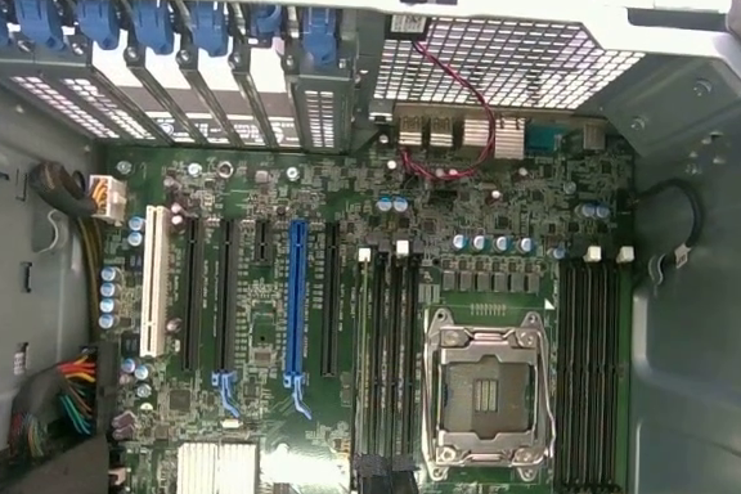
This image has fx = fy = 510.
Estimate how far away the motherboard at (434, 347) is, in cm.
31.2
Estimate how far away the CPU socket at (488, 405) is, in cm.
30.7
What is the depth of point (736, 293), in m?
0.237
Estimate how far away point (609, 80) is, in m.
0.239
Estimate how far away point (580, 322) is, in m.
0.311
